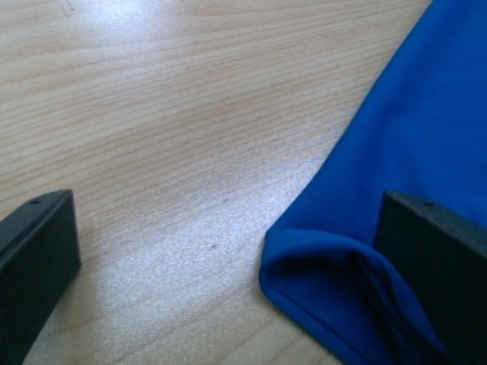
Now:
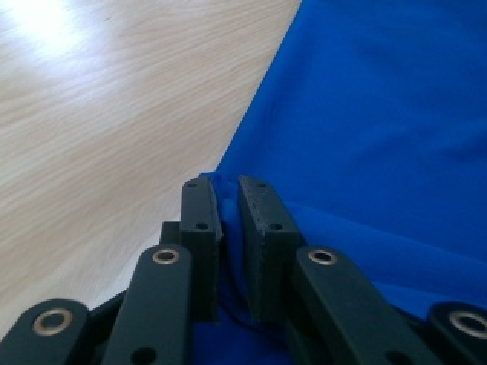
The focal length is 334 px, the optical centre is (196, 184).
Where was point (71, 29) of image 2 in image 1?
out of view
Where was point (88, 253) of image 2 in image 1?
[196, 230]
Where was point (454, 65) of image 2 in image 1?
out of view
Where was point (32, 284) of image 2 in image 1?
[134, 251]
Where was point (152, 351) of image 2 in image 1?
on the gripper
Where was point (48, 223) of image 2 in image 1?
[154, 187]
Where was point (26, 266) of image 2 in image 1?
[128, 230]
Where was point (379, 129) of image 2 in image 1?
out of view
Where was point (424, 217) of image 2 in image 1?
out of view
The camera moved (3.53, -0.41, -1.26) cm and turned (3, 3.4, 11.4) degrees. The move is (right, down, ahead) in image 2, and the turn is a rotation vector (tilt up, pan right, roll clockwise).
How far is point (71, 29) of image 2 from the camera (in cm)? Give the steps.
Same point in image 1: out of view, so can't triangulate
Estimated depth ≈ 18.4 cm
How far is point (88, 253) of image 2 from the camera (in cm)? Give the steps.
Same point in image 1: (196, 230)
Lens distortion: small
With the camera's turn undone = (196, 230) rotated by (-3, -3.4, -11.4) degrees = (187, 249)
Disparity in x = 187 − 88 = 99 px
Pixels from centre = 187 − 196 = -9 px
Depth = (focal length × move right − pixels from centre × move ahead) / disparity = (334 × 3.53 − (-9) × (-1.26)) / 99 = (1179.02 − 11.34) / 99 = 1167.68 / 99 = 11.8 cm
